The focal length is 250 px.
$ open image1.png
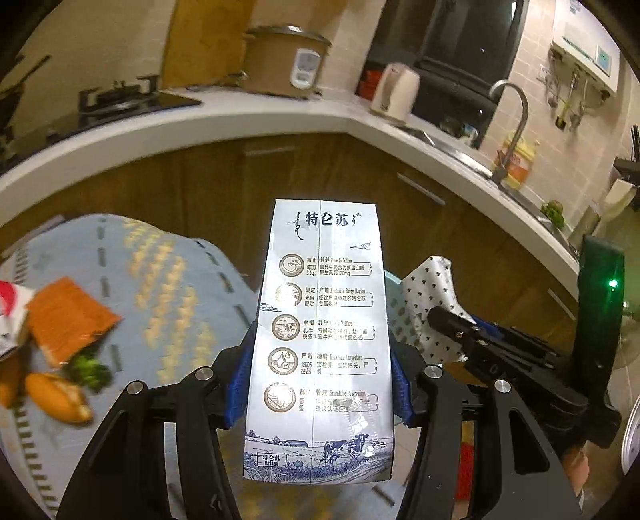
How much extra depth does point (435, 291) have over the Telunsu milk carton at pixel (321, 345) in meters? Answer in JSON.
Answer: {"result_m": 0.100}
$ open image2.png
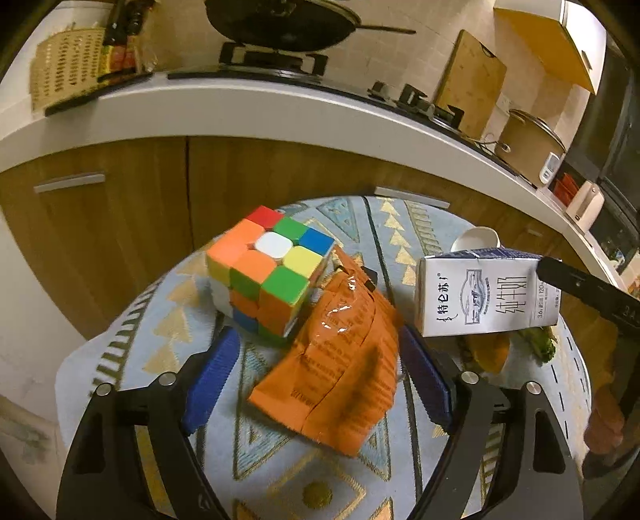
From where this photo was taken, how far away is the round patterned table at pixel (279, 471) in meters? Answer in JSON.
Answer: {"result_m": 0.097}
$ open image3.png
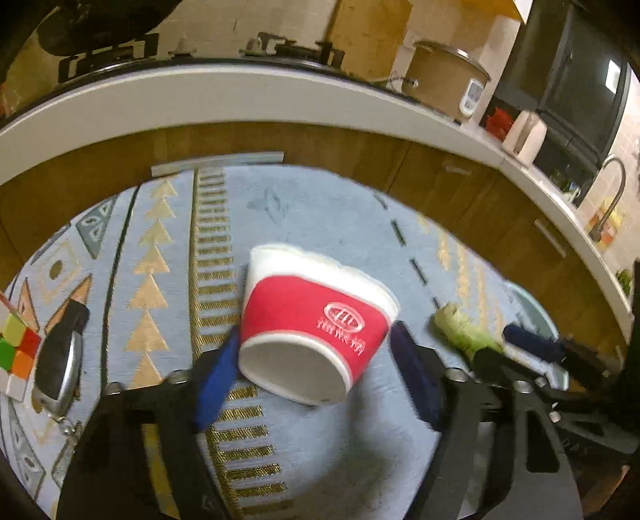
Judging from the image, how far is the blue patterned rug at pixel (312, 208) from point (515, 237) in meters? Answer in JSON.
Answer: {"result_m": 0.698}
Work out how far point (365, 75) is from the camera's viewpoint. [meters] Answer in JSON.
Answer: {"result_m": 0.700}
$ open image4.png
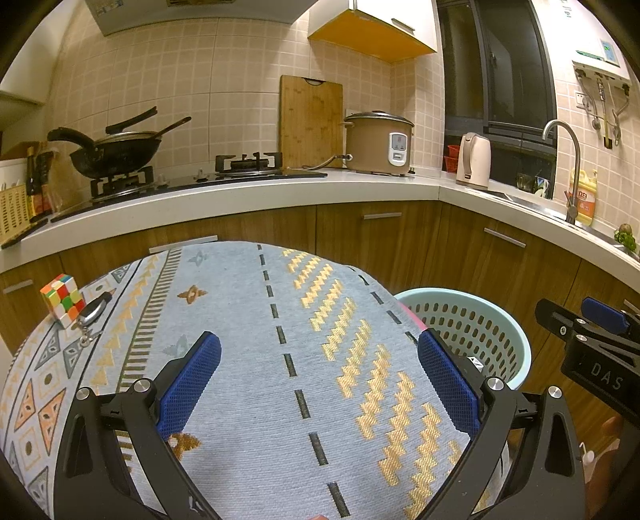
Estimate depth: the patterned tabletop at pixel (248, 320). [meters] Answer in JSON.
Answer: {"result_m": 0.250}
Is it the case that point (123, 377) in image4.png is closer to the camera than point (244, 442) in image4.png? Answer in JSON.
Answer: {"result": false}
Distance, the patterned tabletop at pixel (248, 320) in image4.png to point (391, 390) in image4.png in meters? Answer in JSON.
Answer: {"result_m": 0.159}
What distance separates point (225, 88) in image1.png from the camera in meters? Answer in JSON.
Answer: {"result_m": 0.618}
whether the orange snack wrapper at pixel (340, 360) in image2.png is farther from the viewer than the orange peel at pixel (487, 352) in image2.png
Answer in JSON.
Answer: {"result": false}
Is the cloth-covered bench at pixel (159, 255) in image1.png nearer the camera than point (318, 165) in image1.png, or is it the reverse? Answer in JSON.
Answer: {"result": "cloth-covered bench at pixel (159, 255) in image1.png"}
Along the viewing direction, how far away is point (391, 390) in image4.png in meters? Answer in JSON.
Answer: {"result_m": 0.175}
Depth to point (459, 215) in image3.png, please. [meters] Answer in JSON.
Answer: {"result_m": 0.694}
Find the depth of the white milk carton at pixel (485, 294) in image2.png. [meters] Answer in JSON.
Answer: {"result_m": 0.143}
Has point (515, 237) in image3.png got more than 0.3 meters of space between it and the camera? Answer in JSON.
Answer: {"result": true}
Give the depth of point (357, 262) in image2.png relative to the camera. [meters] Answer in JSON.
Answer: {"result_m": 0.217}
